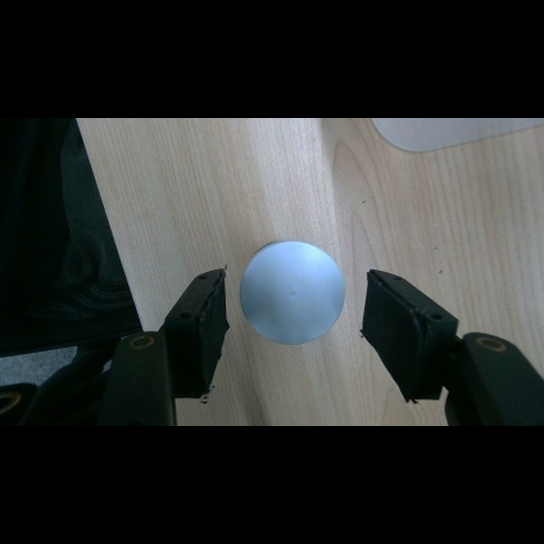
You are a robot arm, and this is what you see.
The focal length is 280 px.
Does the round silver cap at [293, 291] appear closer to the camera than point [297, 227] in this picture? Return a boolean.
true
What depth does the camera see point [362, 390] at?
16.9cm
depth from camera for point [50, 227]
22.3cm
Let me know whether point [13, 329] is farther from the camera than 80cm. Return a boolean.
false
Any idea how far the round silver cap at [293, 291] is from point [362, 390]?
10.1cm
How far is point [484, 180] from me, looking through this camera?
15.5cm
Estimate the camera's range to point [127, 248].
15.4cm
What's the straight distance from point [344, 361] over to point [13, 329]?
36.2cm
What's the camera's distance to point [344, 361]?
16.6cm
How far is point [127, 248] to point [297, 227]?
9.5cm
